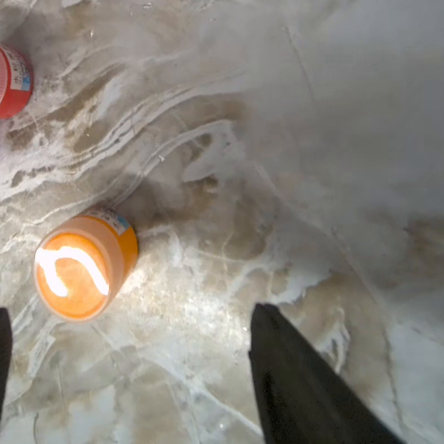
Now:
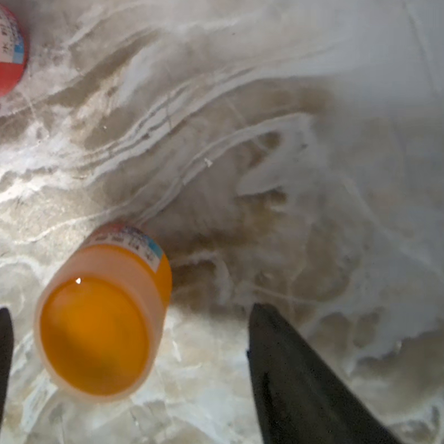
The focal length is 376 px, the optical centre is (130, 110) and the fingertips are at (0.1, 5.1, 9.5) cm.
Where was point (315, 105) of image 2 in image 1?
[234, 113]
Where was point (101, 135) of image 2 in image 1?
[85, 141]
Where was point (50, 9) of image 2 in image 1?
[49, 52]
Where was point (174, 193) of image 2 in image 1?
[138, 182]
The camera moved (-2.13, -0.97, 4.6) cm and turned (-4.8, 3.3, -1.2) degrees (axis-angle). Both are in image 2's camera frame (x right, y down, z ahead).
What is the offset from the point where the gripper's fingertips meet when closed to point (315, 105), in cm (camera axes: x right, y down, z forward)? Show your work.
Match in image 1: (234, 113)
Lens distortion: small
With the camera's turn undone = (234, 113) rotated by (4.8, -3.3, 1.2) degrees = (211, 84)
Parallax in x = 211 − 315 = -104 px
Pixels from centre = 211 − 130 = 81 px
Depth = (focal length × move right − pixels from centre × move ahead) / parallax = (376 × (-2.13) − 81 × 4.6) / (-104) = (-800.88 − 372.6) / (-104) = -1173.48 / (-104) = 11.3 cm
Right of the camera = (x − centre x) × depth / focal length = (315 − 130) × 11.3 / 376 = 5.6 cm
Down from the camera = (y − centre y) × depth / focal length = (105 − 110) × 11.3 / 376 = -0.2 cm
From the fingertips = (right, down, depth) − fingertips = (5.6, -0.2, 11.3) − (0.1, 5.1, 9.5) = (5.5, -5.3, 1.8) cm
Is that point where the fingertips would close? no
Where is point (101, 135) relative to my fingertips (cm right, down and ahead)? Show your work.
Match in image 1: (85, 141)
Lens distortion: small
With the camera's turn undone = (85, 141) rotated by (4.8, -3.3, 1.2) degrees = (63, 108)
Parallax in x = 63 − 101 = -38 px
Pixels from centre = 63 − 130 = -67 px
Depth = (focal length × move right − pixels from centre × move ahead) / parallax = (376 × (-2.13) − (-67) × 4.6) / (-38) = (-800.88 − (-308.2)) / (-38) = -492.68 / (-38) = 13.0 cm
Right of the camera = (x − centre x) × depth / focal length = (101 − 130) × 13.0 / 376 = -1.0 cm
Down from the camera = (y − centre y) × depth / focal length = (135 − 110) × 13.0 / 376 = 0.9 cm
From the fingertips = (right, down, depth) − fingertips = (-1.0, 0.9, 13.0) − (0.1, 5.1, 9.5) = (-1.1, -4.2, 3.5) cm
Is that point where the fingertips would close? no
